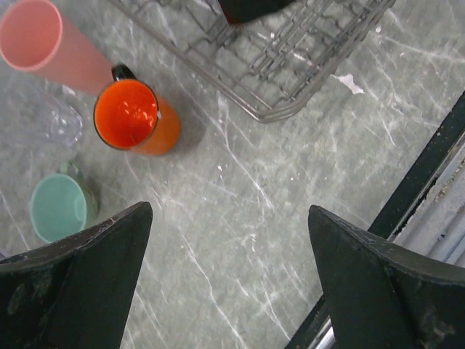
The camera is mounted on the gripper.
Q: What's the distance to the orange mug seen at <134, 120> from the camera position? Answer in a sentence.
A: The range from the camera to the orange mug seen at <134, 120> is 41.6 cm.
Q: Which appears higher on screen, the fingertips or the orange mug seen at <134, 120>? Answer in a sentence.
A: The orange mug seen at <134, 120> is higher in the photo.
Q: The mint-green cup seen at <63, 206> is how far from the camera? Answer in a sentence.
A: In camera coordinates, the mint-green cup seen at <63, 206> has a depth of 42.6 cm.
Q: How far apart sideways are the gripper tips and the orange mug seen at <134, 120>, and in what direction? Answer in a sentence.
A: The sideways correction needed to align the end effector with the orange mug seen at <134, 120> is 14.6 cm to the left.
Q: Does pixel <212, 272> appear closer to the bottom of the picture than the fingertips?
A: Yes.
